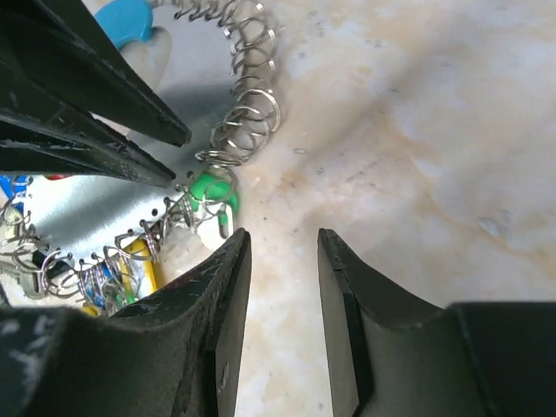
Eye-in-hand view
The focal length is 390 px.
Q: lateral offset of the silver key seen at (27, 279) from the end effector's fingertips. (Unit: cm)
16.9 centimetres to the left.
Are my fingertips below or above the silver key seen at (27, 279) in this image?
Above.
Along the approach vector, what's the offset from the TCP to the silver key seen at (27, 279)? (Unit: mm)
Approx. 31 millimetres.
